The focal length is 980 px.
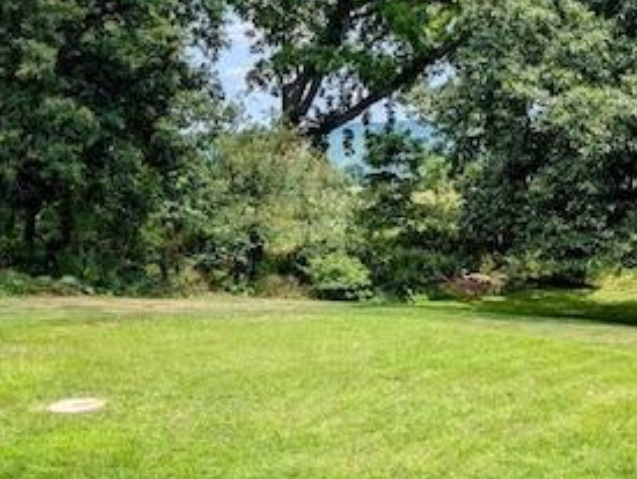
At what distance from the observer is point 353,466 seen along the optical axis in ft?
23.2

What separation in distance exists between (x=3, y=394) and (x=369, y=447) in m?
3.66

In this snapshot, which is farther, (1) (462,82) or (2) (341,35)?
(2) (341,35)

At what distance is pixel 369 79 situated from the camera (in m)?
26.1

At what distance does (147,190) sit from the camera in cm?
2146

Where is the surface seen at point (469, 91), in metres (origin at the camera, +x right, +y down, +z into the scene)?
(2.74, -2.70, 17.87)

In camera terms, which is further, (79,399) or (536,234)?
(536,234)

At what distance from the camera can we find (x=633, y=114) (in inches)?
615

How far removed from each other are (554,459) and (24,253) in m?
16.0

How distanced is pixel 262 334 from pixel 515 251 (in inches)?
279

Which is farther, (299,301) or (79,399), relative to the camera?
(299,301)

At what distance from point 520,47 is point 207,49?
7.81 m

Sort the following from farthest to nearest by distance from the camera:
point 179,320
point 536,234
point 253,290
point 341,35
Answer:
point 341,35 > point 253,290 > point 536,234 > point 179,320

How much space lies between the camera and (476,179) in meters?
19.0

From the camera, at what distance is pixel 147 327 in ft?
45.5

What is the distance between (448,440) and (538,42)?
11329 millimetres

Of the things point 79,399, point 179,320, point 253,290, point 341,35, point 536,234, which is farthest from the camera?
point 341,35

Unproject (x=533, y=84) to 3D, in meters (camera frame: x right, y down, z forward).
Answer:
(3.67, -2.65, 16.76)

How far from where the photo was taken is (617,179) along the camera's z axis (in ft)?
56.1

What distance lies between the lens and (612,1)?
18245mm

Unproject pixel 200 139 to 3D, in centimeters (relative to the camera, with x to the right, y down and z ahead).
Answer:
(-264, -223, 2185)

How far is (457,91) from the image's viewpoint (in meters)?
18.7

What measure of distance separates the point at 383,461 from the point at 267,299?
13158 millimetres
